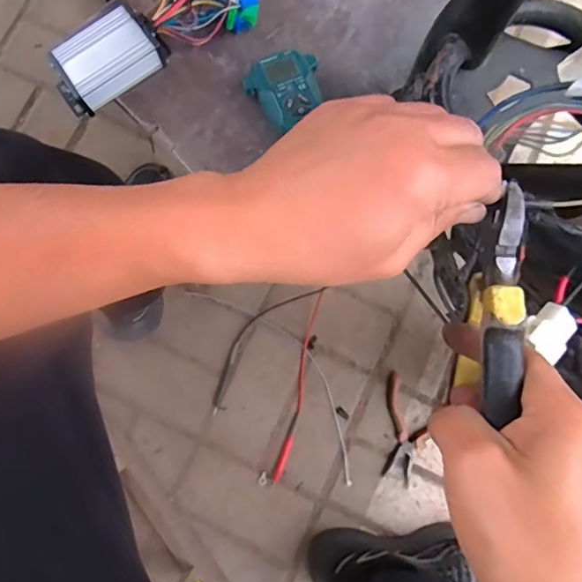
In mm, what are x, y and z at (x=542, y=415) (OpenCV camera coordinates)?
(102, 50, 228)

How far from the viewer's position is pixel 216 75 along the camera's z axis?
53.0 cm

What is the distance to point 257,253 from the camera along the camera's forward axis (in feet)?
0.70

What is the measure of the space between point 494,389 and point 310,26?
0.46 meters

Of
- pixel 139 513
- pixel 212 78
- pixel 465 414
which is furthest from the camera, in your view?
pixel 139 513

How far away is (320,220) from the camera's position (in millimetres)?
207

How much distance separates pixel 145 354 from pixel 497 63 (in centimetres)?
59.9

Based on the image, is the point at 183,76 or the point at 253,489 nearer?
the point at 183,76

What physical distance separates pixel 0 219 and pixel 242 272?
4.46 inches

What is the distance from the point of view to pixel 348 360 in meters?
0.80

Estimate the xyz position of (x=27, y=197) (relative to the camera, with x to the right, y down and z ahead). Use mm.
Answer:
(-126, -44, 229)

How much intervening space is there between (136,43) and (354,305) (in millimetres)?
483

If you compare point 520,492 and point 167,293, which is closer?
point 520,492

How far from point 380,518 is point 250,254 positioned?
2.217 feet

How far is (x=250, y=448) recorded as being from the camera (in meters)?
0.77

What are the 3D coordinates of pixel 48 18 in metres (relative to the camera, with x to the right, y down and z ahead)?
(-0.417, -0.468, 0.797)

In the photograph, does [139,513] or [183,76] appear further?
[139,513]

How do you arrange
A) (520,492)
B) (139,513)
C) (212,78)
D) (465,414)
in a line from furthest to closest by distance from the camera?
(139,513)
(212,78)
(465,414)
(520,492)

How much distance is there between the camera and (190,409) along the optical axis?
30.24 inches

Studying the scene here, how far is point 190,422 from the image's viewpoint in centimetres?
76.7

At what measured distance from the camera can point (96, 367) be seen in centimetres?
75.7

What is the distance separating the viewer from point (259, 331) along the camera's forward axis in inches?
31.00

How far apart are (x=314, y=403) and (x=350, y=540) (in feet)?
0.61
